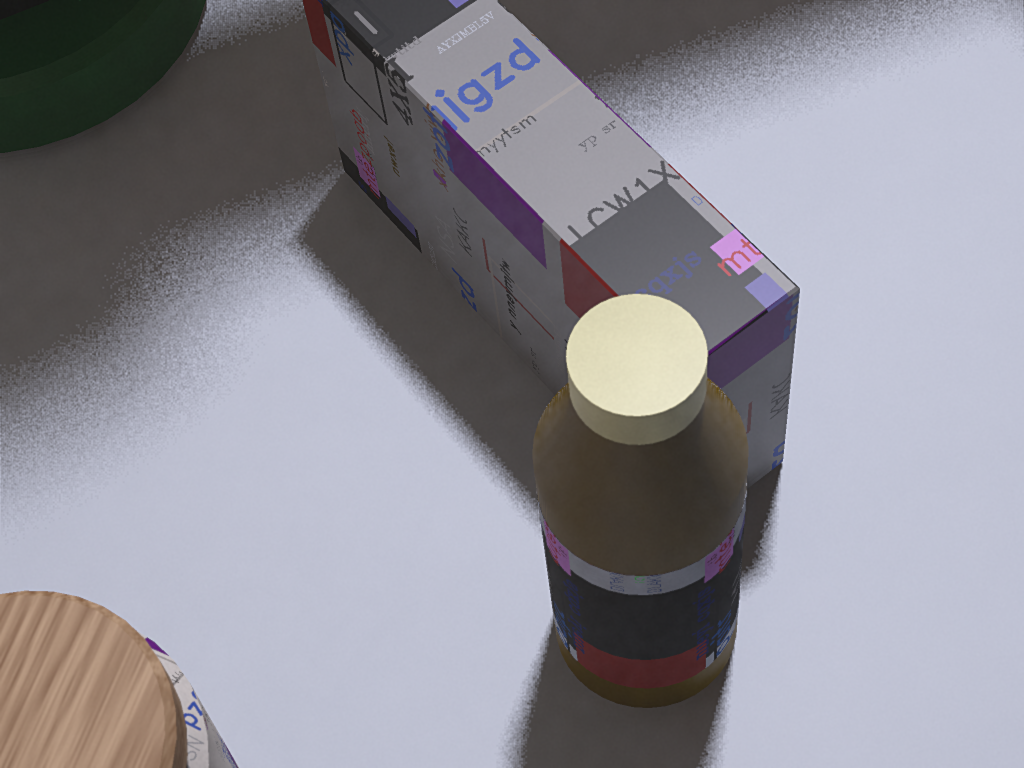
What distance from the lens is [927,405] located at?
1.916 feet

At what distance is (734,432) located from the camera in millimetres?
460

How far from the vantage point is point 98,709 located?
16.50 inches

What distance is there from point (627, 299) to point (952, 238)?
0.680 ft

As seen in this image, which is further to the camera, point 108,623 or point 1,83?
point 1,83

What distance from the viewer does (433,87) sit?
1.752 ft

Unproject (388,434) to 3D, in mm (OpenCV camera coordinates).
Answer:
(-36, 15, 592)

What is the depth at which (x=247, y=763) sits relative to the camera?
0.545 m

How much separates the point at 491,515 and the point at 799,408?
9.5 cm

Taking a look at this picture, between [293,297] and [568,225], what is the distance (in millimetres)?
136

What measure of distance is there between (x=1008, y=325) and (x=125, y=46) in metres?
0.285

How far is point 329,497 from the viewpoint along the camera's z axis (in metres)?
0.583

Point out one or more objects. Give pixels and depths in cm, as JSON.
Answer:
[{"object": "box", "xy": [544, 195], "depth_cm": 51.5}]

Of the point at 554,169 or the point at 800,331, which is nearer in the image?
the point at 554,169

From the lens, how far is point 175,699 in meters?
0.425

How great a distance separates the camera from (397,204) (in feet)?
2.005

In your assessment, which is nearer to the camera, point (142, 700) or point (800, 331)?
point (142, 700)

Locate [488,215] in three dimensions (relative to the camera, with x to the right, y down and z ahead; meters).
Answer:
(-0.006, -0.045, 0.544)
